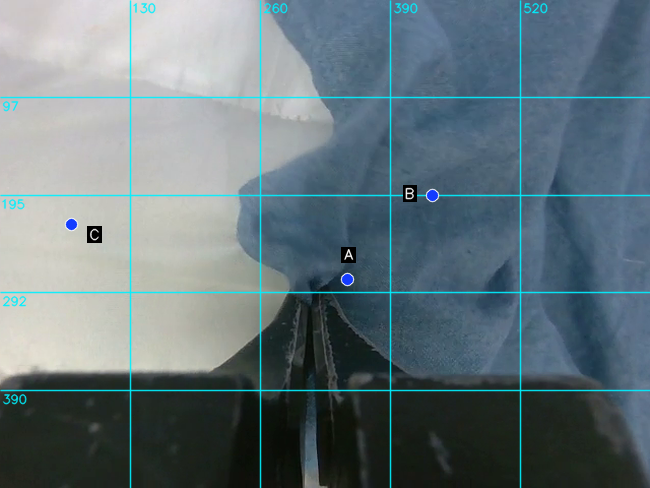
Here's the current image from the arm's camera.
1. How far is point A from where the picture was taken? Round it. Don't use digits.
Seventeen centimetres
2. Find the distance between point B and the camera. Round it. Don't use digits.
Seventeen centimetres
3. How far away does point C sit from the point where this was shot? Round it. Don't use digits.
Twenty-one centimetres
